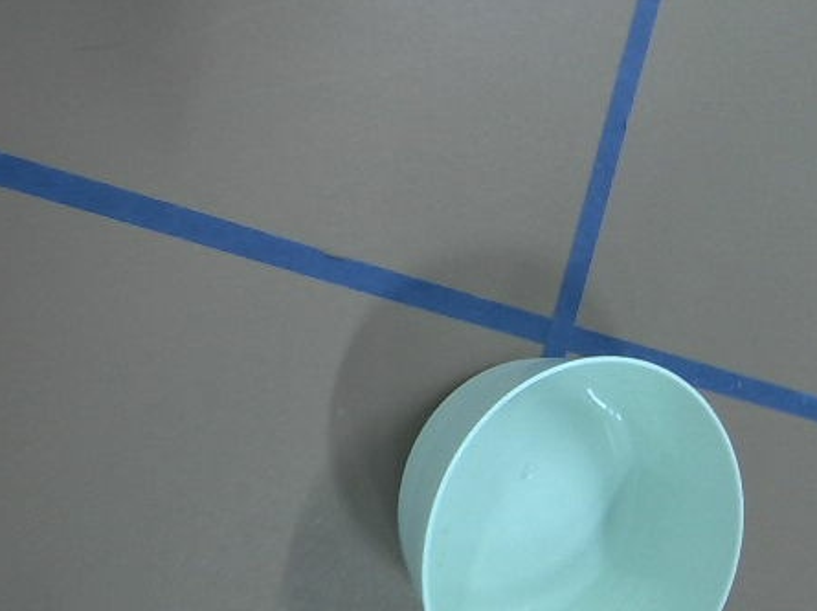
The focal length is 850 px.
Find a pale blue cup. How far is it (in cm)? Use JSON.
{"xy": [571, 492], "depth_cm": 31.1}
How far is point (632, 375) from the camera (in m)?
0.278
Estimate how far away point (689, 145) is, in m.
0.326
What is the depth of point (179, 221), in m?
0.272
